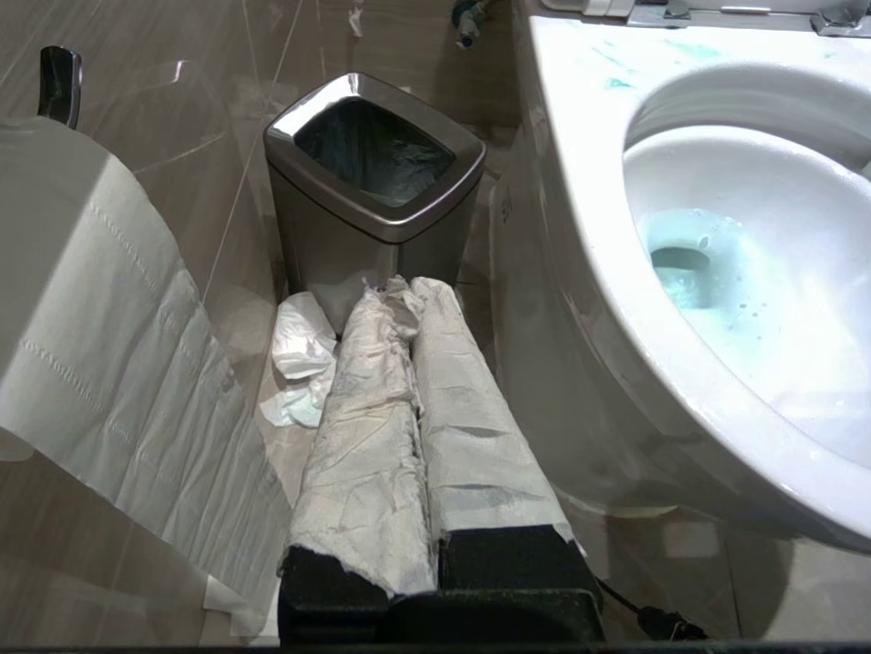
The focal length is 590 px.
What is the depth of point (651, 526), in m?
0.72
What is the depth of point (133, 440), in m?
0.25
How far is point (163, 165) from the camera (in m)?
0.47
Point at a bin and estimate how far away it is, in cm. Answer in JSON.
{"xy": [374, 236], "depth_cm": 64.9}
